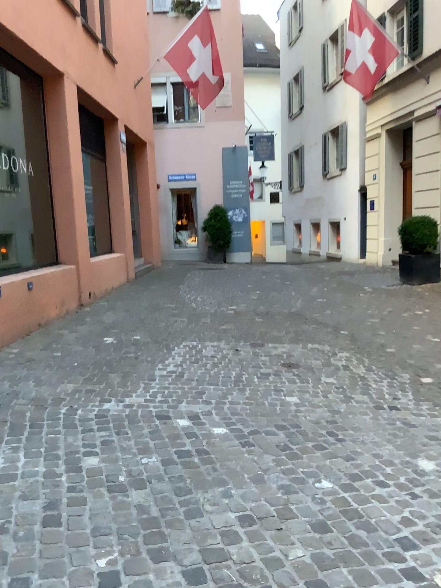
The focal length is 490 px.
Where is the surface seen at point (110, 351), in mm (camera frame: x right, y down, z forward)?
(-1054, 616, 4723)

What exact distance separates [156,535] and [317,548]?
0.66 m

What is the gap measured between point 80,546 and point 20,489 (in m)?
0.53

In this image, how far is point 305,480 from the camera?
2.52 meters

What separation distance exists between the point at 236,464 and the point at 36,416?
1.36 m

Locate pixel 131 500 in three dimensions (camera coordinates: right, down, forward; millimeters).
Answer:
(-406, 976, 2242)

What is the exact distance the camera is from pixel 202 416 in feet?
10.9

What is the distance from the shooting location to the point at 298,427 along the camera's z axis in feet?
10.5

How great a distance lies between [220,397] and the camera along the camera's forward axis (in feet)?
12.1

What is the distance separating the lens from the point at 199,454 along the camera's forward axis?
275 centimetres

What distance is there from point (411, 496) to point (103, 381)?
2382 mm

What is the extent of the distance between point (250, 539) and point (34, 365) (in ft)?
9.23

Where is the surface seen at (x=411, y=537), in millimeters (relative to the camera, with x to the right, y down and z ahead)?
(818, 1067, 2090)

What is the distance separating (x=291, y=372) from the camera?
4.35m

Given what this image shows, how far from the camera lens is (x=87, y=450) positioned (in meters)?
2.70

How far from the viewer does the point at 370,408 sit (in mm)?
3576

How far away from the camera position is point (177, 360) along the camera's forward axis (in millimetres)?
4543
